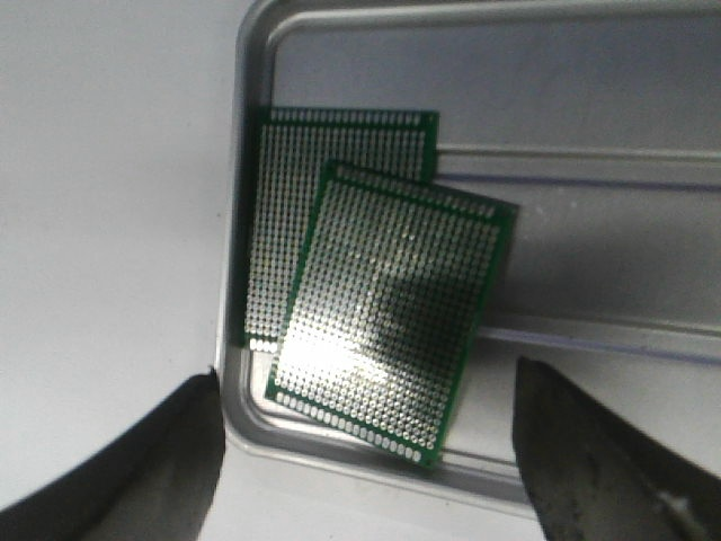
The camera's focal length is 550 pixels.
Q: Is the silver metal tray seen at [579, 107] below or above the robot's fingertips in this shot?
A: In the shot, the silver metal tray seen at [579, 107] is above the robot's fingertips.
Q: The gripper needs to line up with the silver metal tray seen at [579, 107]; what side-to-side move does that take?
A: Measured left/right from the fingertips, the silver metal tray seen at [579, 107] sits 6.0cm right.
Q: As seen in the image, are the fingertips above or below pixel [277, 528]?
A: In the image, the fingertips are above pixel [277, 528].
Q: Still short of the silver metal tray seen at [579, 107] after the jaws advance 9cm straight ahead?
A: No
